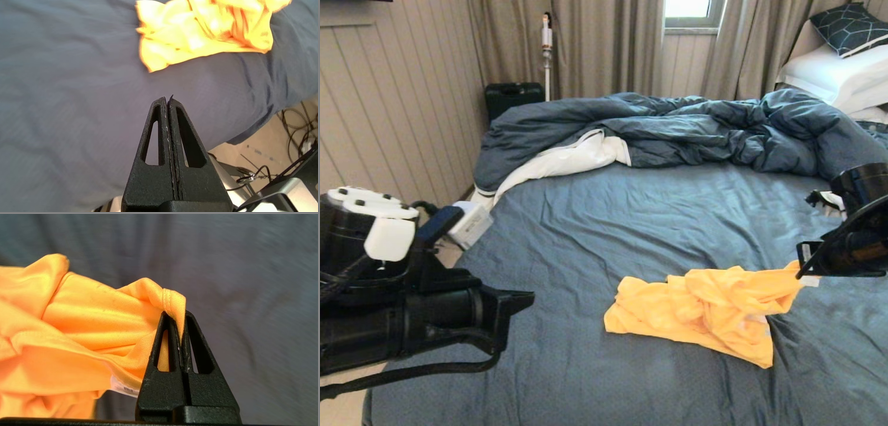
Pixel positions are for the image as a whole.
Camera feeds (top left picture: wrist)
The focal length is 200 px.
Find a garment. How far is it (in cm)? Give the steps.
Position in the image: (204, 28)
Endpoints: (140, 36), (270, 28)
Size in pixels = sqrt((270 - 140)**2 + (36 - 28)**2) = 130 px
True size ~ 25.5 cm
Depth = focal length * true size / size in pixels = 200 * 25.5 / 130 = 39.2 cm
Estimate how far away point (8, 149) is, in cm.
26.5
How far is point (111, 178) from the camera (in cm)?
31.3
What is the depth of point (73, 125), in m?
0.298
